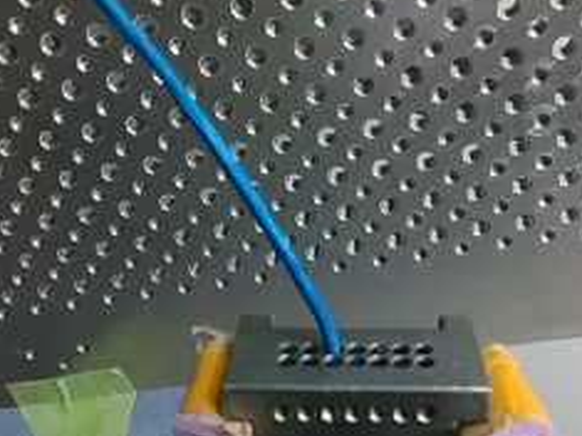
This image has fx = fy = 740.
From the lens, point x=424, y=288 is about 35.2 centimeters away.
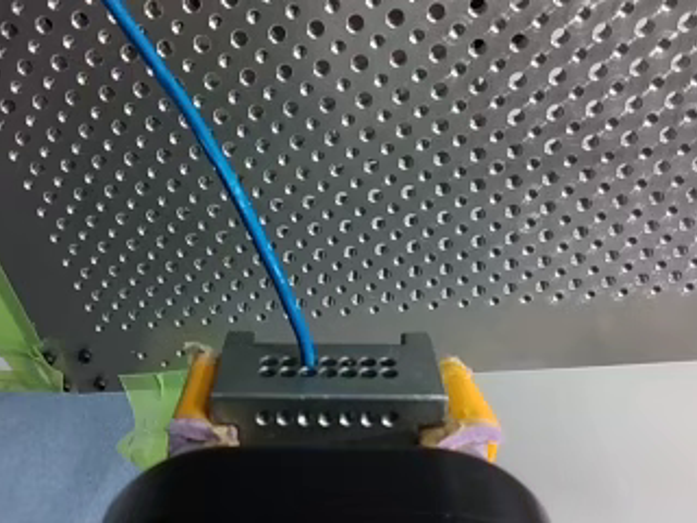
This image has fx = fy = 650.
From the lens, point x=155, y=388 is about 48.7 centimeters away.
